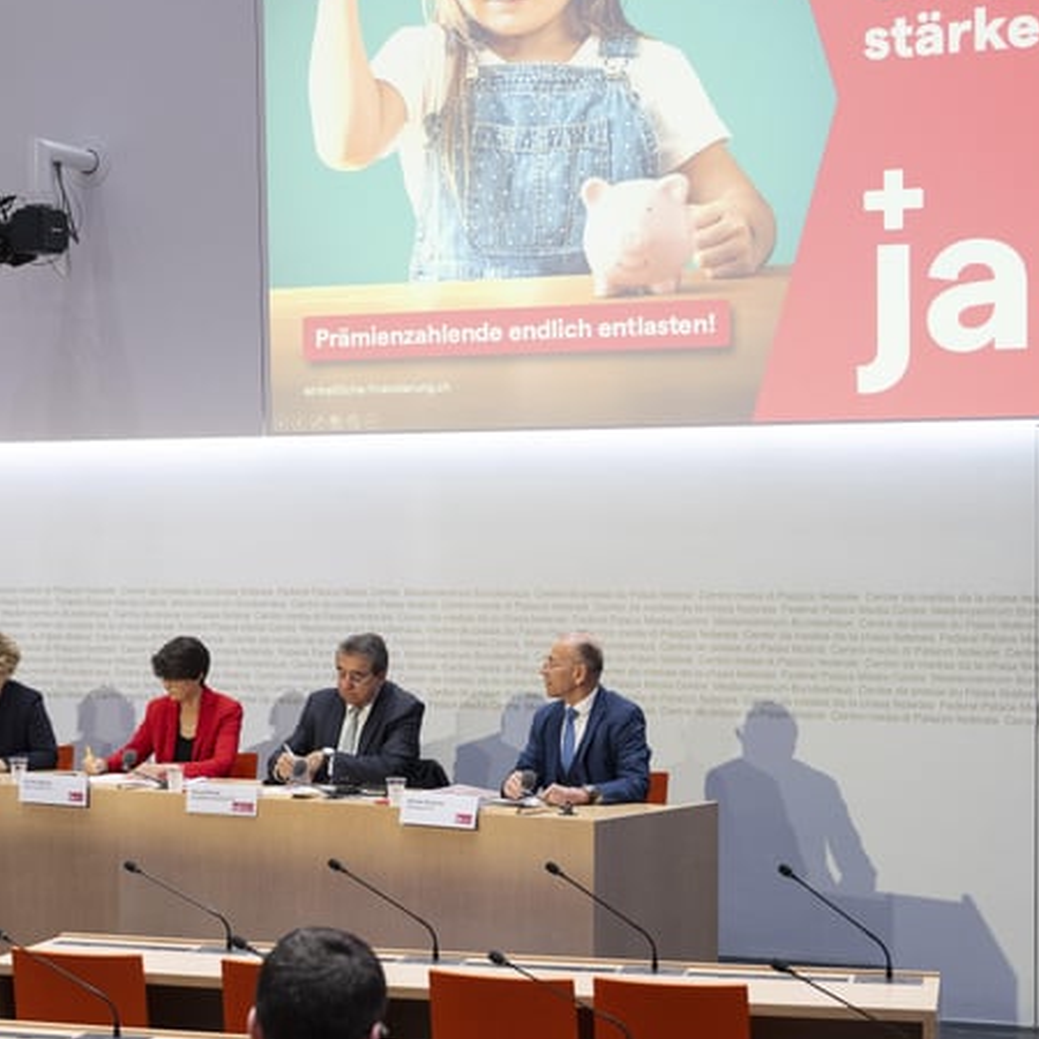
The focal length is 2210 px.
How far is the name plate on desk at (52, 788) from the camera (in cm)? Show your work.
Edge pixels: (17, 786), (89, 792)
Real span ≈ 24.7 cm
Span in pixels = √((89 − 17)² + (792 − 786)²) = 72 px
Depth = focal length × real span / span in pixels = 2210 × 24.7 / 72 = 758.2 cm
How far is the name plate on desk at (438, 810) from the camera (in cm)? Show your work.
Edge pixels: (398, 806), (480, 812)
Real span ≈ 25.3 cm
Span in pixels = √((480 − 398)² + (812 − 806)²) = 82 px
Depth = focal length × real span / span in pixels = 2210 × 25.3 / 82 = 681.9 cm
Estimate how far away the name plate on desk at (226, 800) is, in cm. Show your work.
Edge pixels: (182, 795), (259, 800)
Real span ≈ 24.9 cm
Span in pixels = √((259 − 182)² + (800 − 795)²) = 77 px
Depth = focal length × real span / span in pixels = 2210 × 24.9 / 77 = 714.7 cm
